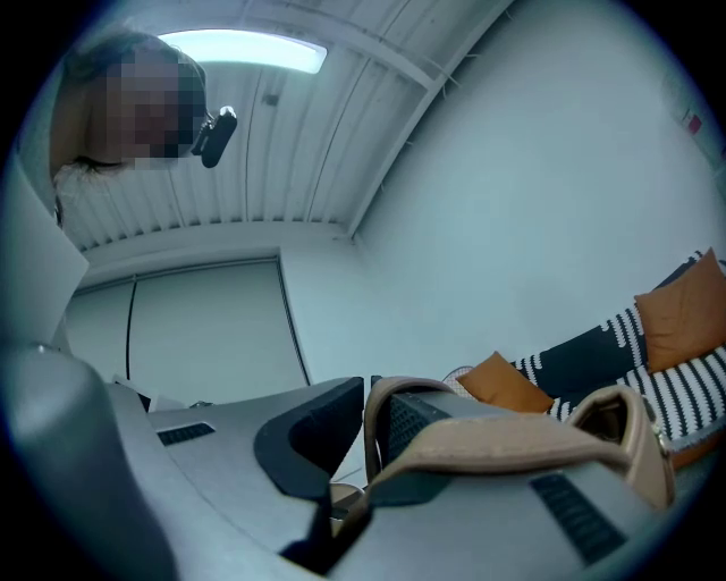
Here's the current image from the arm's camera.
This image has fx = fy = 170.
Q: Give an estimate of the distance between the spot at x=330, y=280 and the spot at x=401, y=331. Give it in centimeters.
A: Approx. 100.9 centimeters.
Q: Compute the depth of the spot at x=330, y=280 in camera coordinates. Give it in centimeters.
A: Approx. 196.3 centimeters.
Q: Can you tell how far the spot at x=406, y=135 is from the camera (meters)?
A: Approx. 1.338 meters.
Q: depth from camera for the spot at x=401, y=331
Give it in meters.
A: Approx. 1.945 meters.
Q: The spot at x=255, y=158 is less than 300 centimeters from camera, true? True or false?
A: True.
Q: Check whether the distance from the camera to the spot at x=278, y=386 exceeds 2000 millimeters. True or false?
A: False.
